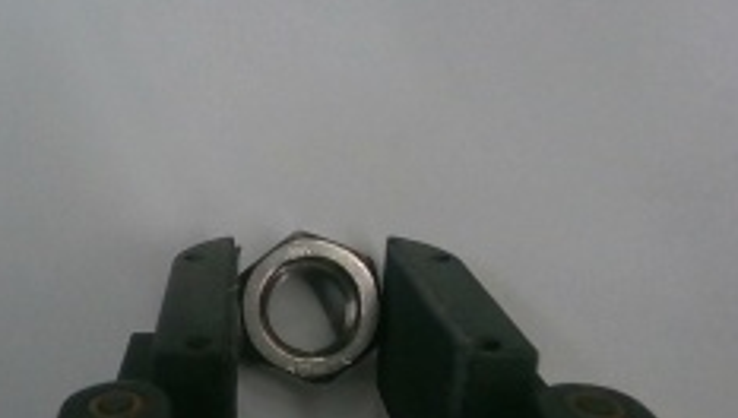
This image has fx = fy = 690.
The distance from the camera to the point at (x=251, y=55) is 11.9 centimeters.
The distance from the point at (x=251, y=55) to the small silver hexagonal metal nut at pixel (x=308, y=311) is 4.8 centimeters.
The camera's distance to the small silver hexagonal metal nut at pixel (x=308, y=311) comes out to 9.7 centimeters.
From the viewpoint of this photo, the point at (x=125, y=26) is 11.7 centimeters away.
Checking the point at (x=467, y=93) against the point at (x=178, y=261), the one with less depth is the point at (x=178, y=261).
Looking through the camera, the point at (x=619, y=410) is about 7.4 centimeters away.
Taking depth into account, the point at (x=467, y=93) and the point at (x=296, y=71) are 2.9 centimeters apart.
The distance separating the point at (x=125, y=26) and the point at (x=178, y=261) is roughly 4.8 centimeters.
